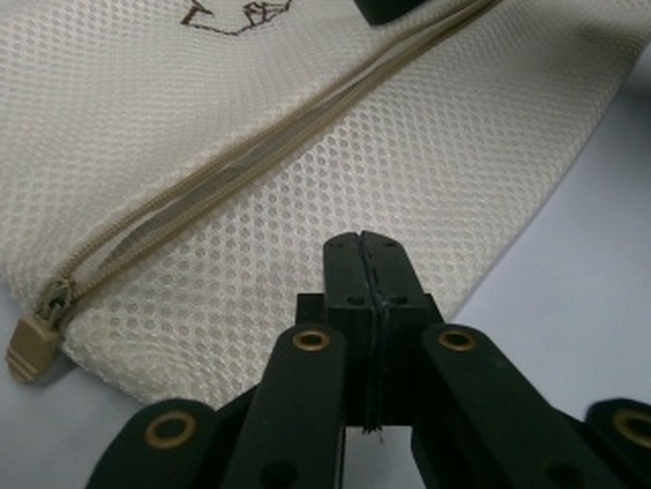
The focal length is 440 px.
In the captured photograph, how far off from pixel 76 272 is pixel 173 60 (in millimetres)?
97

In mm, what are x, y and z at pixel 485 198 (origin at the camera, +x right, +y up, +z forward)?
(52, 15, 146)

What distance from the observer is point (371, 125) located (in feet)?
0.499

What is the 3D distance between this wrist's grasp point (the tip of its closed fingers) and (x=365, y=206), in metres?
0.030

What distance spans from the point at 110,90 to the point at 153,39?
33mm

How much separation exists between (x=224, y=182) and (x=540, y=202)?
10.4cm

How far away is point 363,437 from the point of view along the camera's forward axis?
0.310 ft

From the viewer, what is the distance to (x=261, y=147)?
137 millimetres

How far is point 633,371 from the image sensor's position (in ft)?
0.397

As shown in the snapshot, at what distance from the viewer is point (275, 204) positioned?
128mm

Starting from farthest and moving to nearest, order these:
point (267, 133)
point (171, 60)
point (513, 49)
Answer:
point (513, 49), point (171, 60), point (267, 133)

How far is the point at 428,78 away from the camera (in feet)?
0.562

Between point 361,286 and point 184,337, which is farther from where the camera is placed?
point 184,337

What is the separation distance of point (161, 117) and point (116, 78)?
2.8 cm

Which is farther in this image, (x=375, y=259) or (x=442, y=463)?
(x=375, y=259)

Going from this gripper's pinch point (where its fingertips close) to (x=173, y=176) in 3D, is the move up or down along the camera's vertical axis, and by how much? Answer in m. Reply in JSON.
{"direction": "up", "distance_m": 0.027}

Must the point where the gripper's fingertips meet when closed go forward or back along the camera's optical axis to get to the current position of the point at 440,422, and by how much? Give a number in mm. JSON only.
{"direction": "back", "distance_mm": 49}

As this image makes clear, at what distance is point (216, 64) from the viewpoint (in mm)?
165

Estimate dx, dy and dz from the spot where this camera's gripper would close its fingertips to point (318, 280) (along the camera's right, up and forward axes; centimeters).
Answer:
(-0.8, -0.2, -0.1)

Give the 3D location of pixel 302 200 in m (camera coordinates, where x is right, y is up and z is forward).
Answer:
(-0.007, 0.013, 0.131)

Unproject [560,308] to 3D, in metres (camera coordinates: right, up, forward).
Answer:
(0.068, -0.019, 0.129)

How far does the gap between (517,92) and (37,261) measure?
0.175 metres

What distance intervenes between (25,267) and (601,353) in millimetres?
154

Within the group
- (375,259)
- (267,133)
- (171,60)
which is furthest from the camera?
(171,60)

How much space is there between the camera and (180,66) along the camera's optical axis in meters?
0.162

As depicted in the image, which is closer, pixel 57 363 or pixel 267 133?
pixel 57 363

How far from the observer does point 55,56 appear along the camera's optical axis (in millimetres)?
158
